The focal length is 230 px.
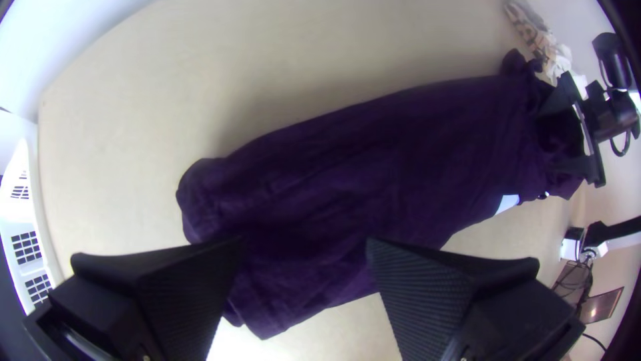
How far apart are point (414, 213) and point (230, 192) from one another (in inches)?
5.12

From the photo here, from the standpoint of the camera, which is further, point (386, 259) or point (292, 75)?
point (292, 75)

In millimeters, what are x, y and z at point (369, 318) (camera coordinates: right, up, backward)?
(70, -143, -210)

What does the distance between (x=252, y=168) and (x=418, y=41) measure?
0.841 feet

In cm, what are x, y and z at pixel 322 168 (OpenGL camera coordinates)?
(1.1, 1.0, -14.0)

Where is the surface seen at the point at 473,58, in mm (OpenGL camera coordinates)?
(246, 184, -230)

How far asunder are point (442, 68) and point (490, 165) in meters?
0.138

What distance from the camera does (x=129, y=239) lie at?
7.40 inches

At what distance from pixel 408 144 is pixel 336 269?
103mm

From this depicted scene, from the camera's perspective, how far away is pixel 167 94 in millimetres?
194

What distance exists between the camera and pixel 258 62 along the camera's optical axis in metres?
0.202

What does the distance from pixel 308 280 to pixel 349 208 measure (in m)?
0.053

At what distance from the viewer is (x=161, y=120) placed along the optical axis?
0.633 ft

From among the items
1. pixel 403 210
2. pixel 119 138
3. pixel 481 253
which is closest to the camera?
pixel 403 210

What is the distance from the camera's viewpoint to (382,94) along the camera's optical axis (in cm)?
21.3

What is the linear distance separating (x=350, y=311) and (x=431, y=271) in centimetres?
18.0

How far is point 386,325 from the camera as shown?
21.1 centimetres

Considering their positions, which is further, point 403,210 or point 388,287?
point 403,210

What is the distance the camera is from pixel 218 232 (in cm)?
12.9

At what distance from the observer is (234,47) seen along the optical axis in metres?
0.200

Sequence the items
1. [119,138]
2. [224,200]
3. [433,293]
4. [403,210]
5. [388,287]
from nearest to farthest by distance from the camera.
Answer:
1. [433,293]
2. [388,287]
3. [224,200]
4. [403,210]
5. [119,138]

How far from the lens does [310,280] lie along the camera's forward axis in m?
0.135
